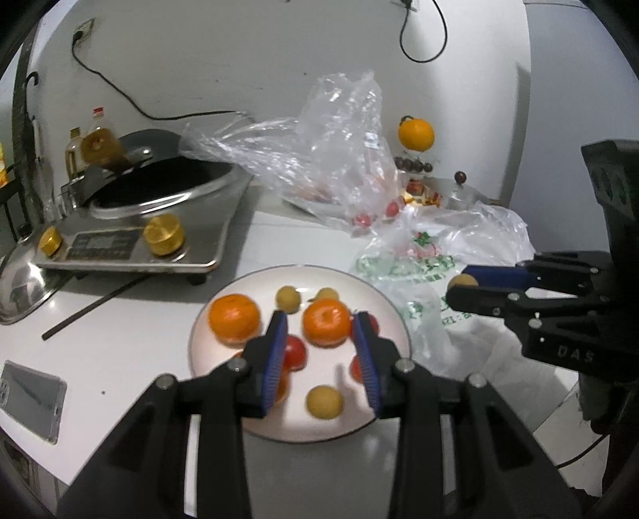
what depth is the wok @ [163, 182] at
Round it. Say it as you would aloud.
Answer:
Eleven inches.
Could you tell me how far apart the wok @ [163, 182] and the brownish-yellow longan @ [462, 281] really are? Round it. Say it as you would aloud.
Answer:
Fifteen inches.
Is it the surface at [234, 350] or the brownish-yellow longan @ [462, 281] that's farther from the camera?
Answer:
The surface at [234, 350].
